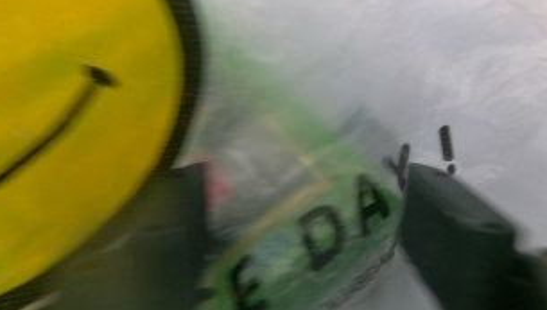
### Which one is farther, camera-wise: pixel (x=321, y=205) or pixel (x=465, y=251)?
pixel (x=321, y=205)

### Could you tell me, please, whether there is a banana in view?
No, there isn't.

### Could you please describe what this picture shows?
It is a blurry close-up of a whitish plastic bag printed with a yellow smiley face and black lettering, with a green item showing beneath the plastic and dark gripper fingers at the lower edge.

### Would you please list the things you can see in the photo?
A white plastic bag with a yellow smiley face and black letters, a green item, and two dark gripper fingers.

